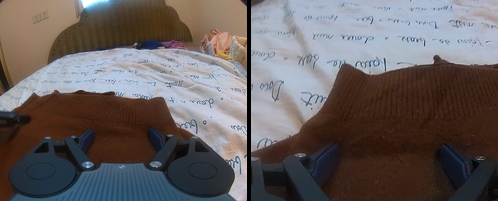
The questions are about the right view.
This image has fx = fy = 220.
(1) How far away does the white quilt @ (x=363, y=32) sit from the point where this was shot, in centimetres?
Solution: Approximately 30.9 centimetres.
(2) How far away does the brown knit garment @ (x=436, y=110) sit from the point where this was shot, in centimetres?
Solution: Approximately 16.6 centimetres.
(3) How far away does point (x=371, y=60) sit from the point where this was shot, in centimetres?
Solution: Approximately 24.8 centimetres.
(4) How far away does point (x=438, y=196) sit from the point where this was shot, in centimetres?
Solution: Approximately 10.6 centimetres.
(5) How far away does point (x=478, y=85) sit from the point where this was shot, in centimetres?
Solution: Approximately 18.3 centimetres.
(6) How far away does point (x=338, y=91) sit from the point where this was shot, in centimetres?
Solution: Approximately 18.6 centimetres.
